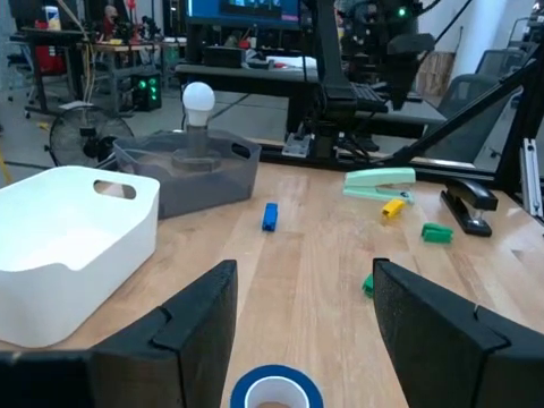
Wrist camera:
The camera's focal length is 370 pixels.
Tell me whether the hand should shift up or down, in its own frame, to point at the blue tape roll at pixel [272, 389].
down
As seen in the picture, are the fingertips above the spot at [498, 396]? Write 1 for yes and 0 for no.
1
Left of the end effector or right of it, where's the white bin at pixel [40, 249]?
left
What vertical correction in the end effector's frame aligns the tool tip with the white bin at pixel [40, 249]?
down 5.0 inches
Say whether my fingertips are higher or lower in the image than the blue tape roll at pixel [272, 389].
higher
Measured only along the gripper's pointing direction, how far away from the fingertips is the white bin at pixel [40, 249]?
10.5 inches
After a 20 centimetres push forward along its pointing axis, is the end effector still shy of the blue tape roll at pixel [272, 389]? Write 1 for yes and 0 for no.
0
